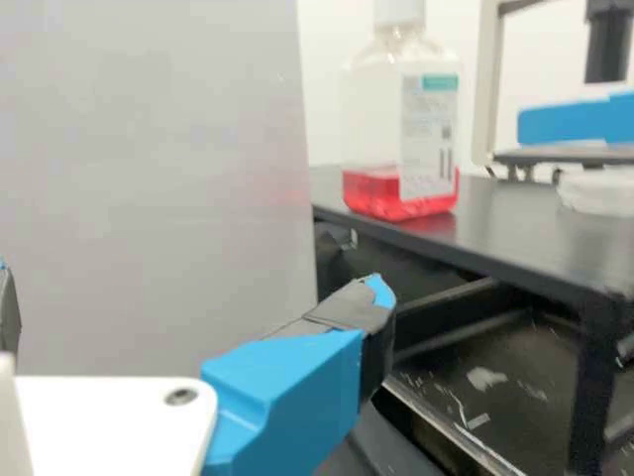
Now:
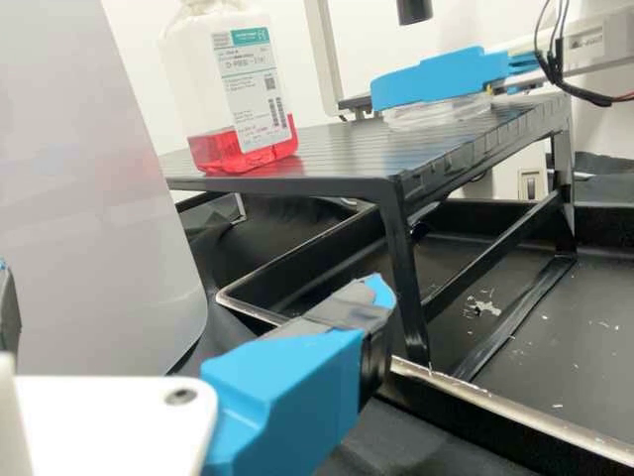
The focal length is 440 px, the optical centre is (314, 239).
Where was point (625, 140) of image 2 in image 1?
out of view
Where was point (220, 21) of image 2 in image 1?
[414, 63]
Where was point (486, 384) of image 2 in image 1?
out of view
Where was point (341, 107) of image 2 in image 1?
[495, 160]
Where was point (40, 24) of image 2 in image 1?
[244, 41]
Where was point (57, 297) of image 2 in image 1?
[192, 303]
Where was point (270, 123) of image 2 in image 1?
[436, 174]
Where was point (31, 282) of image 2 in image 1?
[174, 284]
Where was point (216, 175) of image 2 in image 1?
[362, 214]
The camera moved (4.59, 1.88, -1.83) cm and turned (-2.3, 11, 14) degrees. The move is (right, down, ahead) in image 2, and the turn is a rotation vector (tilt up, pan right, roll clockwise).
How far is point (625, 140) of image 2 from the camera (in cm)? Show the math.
Match in image 1: out of view, so can't triangulate
Depth by eye: about 62.6 cm
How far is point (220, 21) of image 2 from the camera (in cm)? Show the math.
Match in image 1: (414, 63)
Lens distortion: small
With the camera's turn undone = (414, 63) rotated by (2.3, -11, -14) degrees = (282, 36)
Disparity in x = 282 - 220 = 62 px
Pixels from centre = 282 - 314 = -32 px
Depth = (focal length * move right - pixels from centre * move ahead) / disparity = (440 * 4.59 - (-32) * (-1.83)) / 62 = (2019.6 - 58.56) / 62 = 1961.04 / 62 = 31.6 cm
